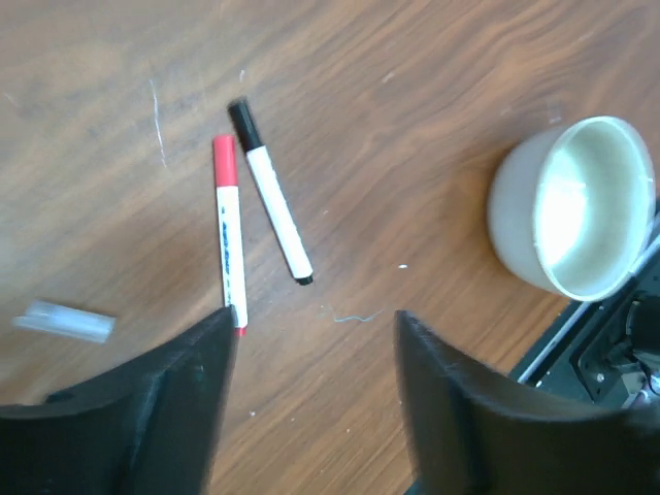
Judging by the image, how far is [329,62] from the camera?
10.55 inches

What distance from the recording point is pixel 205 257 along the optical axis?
24.6cm

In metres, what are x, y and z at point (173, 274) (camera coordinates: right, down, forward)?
(-0.097, 0.014, 0.239)

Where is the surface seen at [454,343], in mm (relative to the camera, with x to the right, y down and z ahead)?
(101, 80, 343)

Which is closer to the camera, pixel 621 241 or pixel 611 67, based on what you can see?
pixel 621 241

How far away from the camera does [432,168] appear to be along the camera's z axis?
31.4cm

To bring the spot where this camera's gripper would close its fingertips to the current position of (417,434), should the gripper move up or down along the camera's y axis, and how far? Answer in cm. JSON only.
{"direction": "down", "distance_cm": 2.8}

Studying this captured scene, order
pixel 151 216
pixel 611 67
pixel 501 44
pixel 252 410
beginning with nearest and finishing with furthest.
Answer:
pixel 151 216, pixel 252 410, pixel 501 44, pixel 611 67

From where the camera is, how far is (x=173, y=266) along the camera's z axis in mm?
239

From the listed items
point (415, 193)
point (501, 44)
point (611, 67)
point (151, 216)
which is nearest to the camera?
point (151, 216)

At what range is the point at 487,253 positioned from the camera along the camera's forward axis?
0.349 meters

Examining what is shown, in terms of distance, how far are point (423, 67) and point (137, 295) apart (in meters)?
0.253

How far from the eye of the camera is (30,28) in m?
0.198

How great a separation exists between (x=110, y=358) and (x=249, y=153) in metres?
0.144

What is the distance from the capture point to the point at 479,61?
1.061 feet

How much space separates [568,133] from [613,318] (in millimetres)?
243

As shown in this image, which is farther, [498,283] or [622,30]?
[622,30]

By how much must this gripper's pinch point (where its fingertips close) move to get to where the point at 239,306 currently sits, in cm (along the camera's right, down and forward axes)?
(-5.2, 1.0, 10.2)

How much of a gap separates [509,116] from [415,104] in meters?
0.101

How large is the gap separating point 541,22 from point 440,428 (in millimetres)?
387

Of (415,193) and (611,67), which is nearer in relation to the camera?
(415,193)

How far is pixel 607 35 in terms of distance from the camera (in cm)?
39.0

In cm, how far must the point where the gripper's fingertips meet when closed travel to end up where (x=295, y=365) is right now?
14.5

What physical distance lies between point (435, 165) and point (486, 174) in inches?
2.15

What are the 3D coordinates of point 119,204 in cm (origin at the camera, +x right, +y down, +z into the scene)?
(-12.1, -2.6, 22.3)

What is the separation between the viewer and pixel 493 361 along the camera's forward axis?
0.366 meters

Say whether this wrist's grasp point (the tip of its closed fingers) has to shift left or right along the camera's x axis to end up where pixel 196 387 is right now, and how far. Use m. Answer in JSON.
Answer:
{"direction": "left", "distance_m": 0.029}
